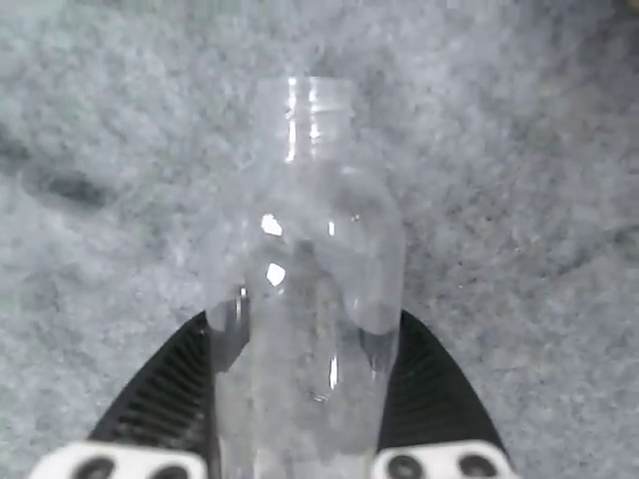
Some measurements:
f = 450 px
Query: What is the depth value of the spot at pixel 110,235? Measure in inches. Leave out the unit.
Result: 4.5
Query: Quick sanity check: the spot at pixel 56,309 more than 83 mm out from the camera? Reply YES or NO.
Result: YES
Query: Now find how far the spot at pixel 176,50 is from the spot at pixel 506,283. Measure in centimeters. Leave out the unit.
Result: 9.9
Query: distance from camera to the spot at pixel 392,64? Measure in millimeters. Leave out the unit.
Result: 102
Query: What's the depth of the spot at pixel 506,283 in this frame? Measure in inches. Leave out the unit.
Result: 4.7
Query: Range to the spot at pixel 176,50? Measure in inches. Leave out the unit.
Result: 3.9
